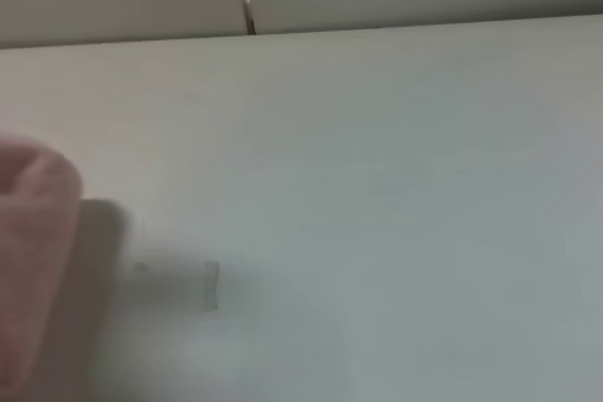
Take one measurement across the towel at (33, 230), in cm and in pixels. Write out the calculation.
True size ≈ 14.3 cm
Edges: (33, 141), (33, 367)
Size in pixels = 367 - 141 = 226 px
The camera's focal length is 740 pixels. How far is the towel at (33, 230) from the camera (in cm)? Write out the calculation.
Distance = focal length · true size / size in pixels = 740 · 14.3 / 226 = 46.8 cm
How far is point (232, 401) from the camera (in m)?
0.432
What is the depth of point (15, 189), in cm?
46.4
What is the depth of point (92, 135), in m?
0.586
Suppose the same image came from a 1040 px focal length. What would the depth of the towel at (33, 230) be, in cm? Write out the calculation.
Distance = focal length · true size / size in pixels = 1040 · 14.3 / 226 = 65.8 cm
